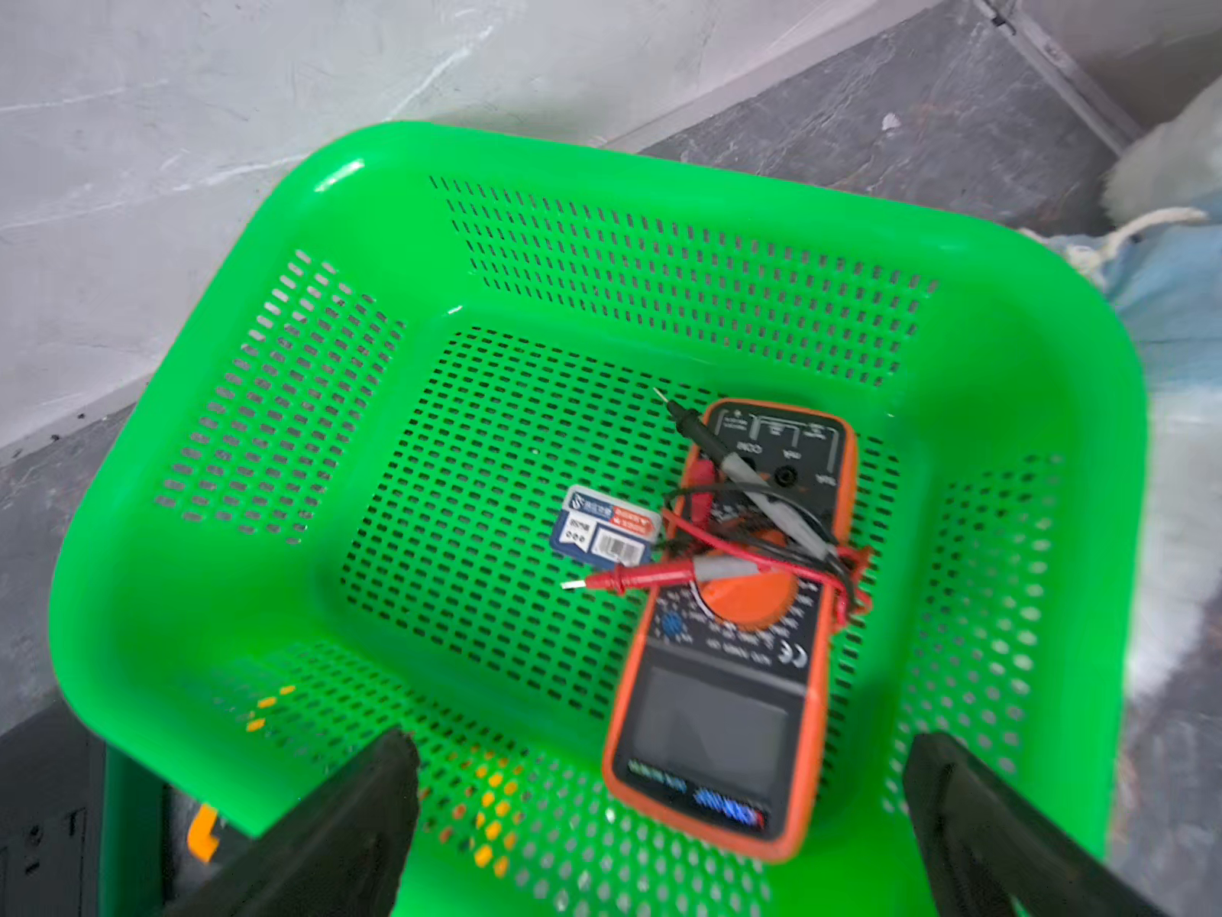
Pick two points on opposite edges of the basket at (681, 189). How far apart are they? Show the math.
True size ≈ 37.7 cm
Edge pixels: (96, 478), (1128, 616)
Size in pixels = √((1128 - 96)² + (616 - 478)²) = 1041 px
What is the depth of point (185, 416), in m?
0.220
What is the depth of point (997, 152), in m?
0.310
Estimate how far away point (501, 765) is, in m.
0.218
